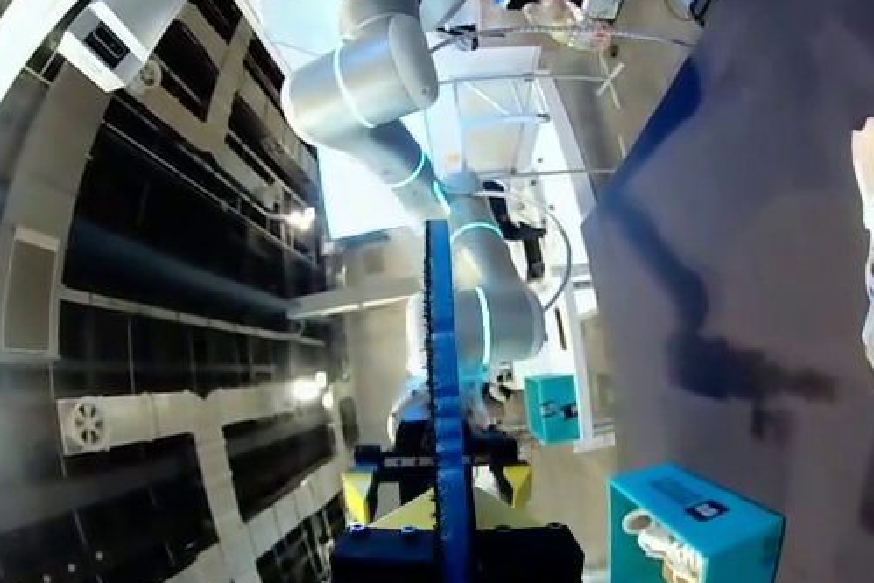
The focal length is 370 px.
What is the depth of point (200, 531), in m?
4.250
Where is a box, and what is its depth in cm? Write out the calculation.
Pixel: (552, 393)
Opposite edges: (548, 375), (555, 443)
Size in pixels = √((555 - 548)² + (443 - 375)²) = 68 px
Actual size ≈ 29.2 cm
Distance = focal length · actual size / size in pixels = 370 · 29.2 / 68 = 158.9 cm
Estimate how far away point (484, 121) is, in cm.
283.4
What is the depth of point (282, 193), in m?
6.849
